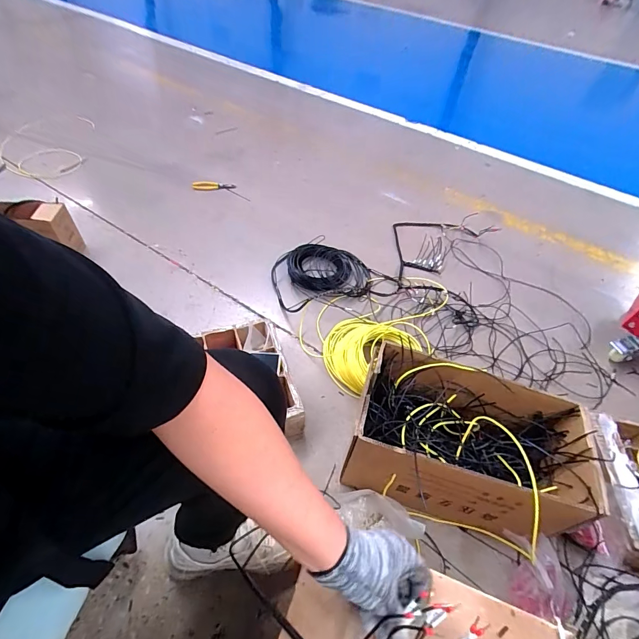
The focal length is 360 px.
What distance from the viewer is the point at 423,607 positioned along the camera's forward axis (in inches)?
14.51

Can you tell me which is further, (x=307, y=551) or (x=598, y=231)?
(x=598, y=231)

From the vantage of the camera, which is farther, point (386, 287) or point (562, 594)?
point (386, 287)

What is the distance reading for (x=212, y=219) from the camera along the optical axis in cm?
150.9

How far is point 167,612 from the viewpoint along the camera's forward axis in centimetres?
61.7

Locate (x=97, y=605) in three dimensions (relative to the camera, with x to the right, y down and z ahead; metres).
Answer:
(-0.369, 0.476, 0.608)

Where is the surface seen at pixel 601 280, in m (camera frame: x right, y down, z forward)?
(1.039, -0.146, 1.310)

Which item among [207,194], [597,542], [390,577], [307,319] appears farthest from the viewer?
[207,194]

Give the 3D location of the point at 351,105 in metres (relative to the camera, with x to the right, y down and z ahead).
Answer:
(0.191, -1.270, 2.104)

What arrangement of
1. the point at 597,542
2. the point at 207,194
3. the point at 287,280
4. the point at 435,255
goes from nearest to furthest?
the point at 597,542
the point at 287,280
the point at 435,255
the point at 207,194

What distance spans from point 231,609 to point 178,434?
1.669 feet

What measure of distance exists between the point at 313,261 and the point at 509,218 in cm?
88.3

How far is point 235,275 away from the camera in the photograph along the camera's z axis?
136.1 centimetres

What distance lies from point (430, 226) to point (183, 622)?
4.373 ft

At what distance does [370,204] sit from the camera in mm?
1483

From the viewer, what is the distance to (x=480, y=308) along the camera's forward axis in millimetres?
1112

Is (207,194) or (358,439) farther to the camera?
(207,194)

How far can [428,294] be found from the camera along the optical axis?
1111 mm

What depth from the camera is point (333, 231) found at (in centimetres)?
145.9

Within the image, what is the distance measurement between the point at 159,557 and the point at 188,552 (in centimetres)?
12.1

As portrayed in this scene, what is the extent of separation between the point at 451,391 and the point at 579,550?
38.8cm

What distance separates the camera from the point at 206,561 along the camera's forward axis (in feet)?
1.920

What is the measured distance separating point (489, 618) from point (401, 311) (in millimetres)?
763
